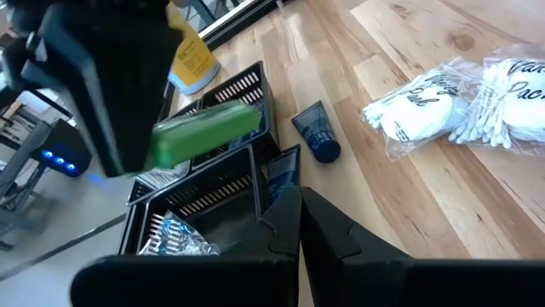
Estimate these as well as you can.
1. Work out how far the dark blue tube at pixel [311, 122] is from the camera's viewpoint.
32.2 cm
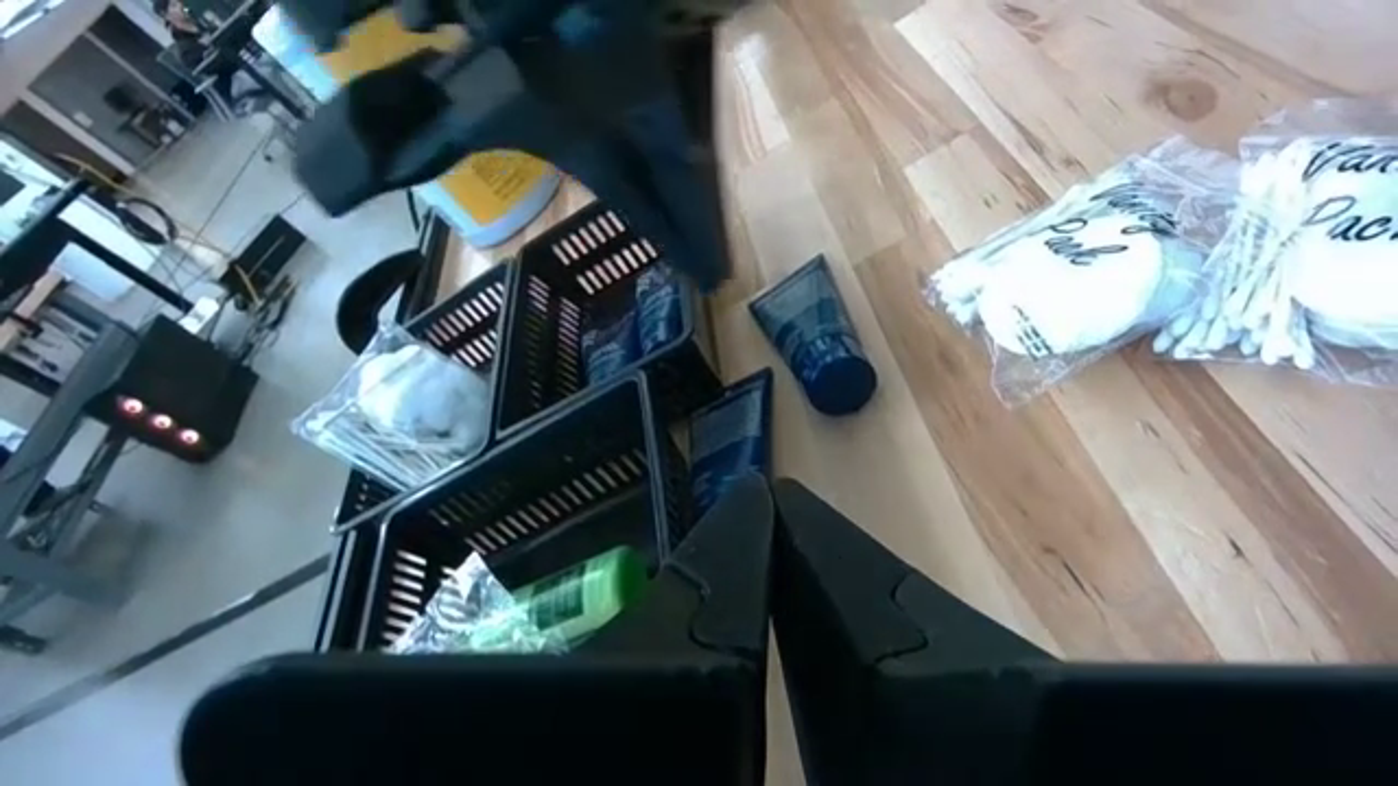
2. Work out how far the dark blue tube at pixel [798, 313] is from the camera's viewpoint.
32.2 cm
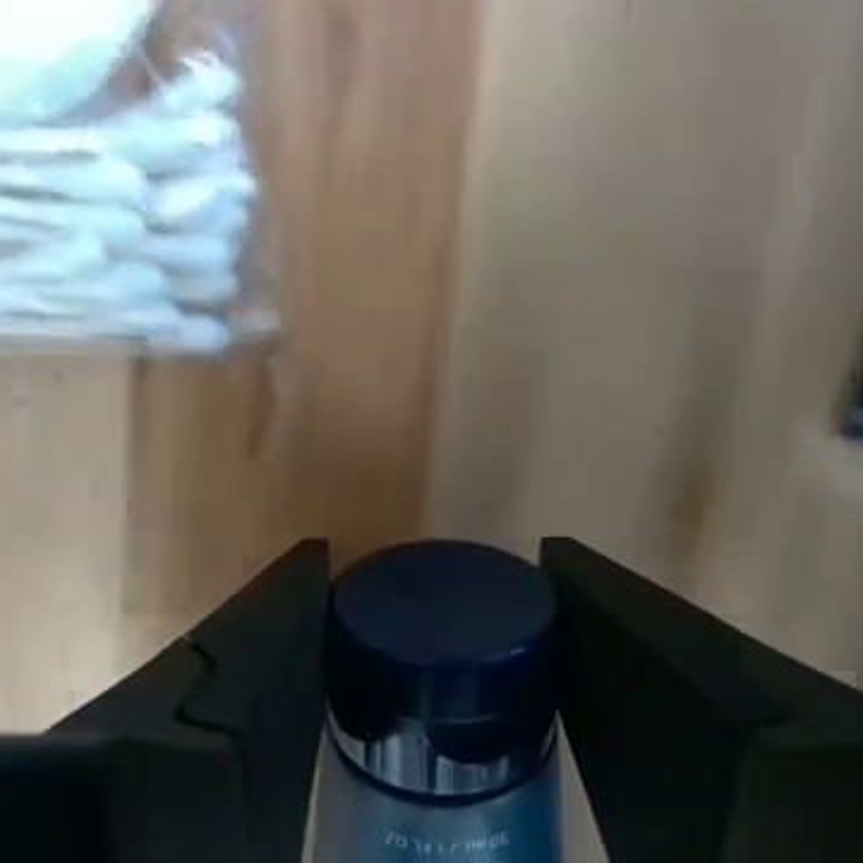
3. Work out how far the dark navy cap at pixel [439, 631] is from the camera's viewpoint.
8.4 cm
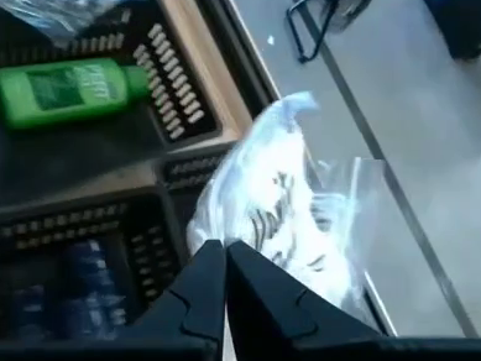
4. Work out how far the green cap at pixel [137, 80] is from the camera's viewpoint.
28.0 cm
